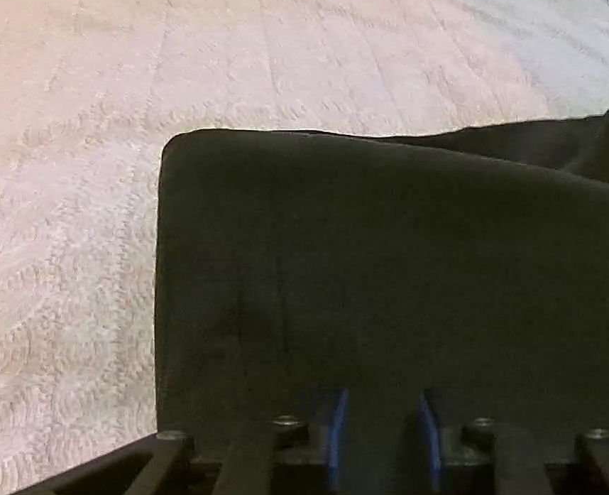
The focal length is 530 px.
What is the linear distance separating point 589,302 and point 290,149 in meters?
0.126

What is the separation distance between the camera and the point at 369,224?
0.183 m

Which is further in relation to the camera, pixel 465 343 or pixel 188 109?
pixel 188 109

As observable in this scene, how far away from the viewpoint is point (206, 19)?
36.2 centimetres

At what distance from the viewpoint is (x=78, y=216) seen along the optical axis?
23.9cm

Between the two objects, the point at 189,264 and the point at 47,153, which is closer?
the point at 189,264

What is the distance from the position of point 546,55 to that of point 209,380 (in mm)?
391

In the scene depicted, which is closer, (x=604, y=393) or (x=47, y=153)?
(x=604, y=393)

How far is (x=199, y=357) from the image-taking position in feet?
0.512

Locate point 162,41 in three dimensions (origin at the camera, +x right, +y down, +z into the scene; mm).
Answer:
(-103, -143, 341)

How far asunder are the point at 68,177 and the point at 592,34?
476 millimetres

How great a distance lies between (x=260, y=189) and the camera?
0.610 feet

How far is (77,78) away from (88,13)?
8.7 centimetres

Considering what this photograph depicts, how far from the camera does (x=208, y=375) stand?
0.153 m

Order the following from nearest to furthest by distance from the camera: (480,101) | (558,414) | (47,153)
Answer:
(558,414) → (47,153) → (480,101)

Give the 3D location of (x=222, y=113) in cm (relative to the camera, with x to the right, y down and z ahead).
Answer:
(-4.9, -7.7, 29.9)

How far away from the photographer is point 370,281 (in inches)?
6.90

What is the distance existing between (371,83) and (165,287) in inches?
8.78

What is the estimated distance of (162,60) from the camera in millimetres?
327

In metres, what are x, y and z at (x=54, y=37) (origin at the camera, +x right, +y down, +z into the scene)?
(-0.188, -0.154, 0.336)

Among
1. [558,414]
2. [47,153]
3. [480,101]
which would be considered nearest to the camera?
[558,414]

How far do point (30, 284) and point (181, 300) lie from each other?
0.097 m

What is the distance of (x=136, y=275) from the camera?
218mm
